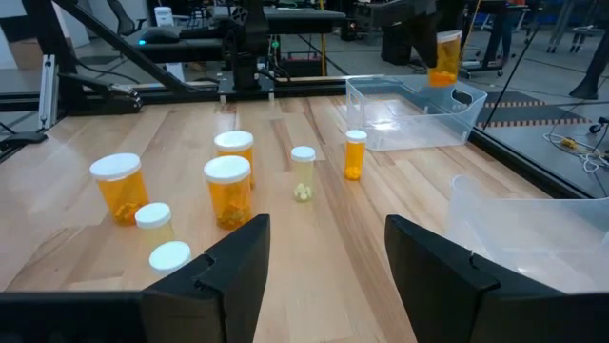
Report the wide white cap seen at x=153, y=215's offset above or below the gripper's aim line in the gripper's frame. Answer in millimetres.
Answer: 65 millimetres down
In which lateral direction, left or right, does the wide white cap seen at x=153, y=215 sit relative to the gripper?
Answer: left
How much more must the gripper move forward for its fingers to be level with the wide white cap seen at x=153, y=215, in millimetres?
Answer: 126 millimetres
